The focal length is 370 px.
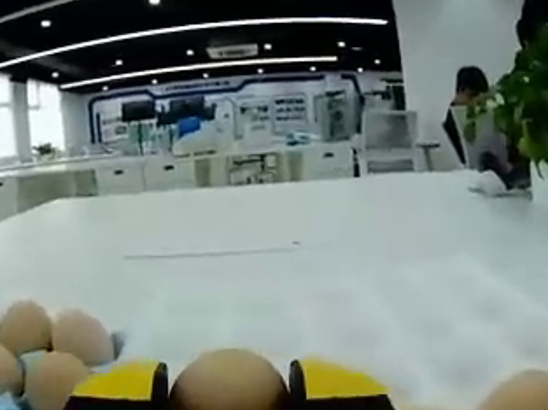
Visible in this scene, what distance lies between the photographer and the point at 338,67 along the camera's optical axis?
5.36 metres

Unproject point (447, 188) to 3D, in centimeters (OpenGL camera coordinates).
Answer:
(42.6, 3.7, -83.5)

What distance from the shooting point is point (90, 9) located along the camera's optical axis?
3922 millimetres

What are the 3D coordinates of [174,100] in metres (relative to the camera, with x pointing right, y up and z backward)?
(-1.468, 1.558, -5.216)

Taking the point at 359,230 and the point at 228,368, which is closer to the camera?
the point at 228,368

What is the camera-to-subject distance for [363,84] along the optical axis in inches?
213.25

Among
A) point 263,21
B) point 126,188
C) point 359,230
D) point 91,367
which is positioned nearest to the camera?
point 91,367

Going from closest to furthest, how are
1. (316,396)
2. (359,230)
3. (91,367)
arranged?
1. (316,396)
2. (91,367)
3. (359,230)

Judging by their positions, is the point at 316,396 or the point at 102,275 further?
the point at 102,275

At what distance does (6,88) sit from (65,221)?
589.8 centimetres

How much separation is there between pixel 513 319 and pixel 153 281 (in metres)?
0.36

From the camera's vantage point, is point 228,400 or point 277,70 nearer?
point 228,400

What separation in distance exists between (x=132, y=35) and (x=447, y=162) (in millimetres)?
4504

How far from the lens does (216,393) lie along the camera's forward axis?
0.09m

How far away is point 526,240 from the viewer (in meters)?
0.43

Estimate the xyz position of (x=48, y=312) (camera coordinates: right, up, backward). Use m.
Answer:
(-0.224, -0.112, -0.312)

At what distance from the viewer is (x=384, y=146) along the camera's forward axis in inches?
117.95

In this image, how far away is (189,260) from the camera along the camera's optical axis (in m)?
0.47

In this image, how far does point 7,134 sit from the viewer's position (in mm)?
4804

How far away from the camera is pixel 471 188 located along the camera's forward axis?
2.659 feet

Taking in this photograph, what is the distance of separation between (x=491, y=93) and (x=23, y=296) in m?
0.86

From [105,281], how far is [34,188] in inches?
122.15

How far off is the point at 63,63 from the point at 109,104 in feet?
3.50
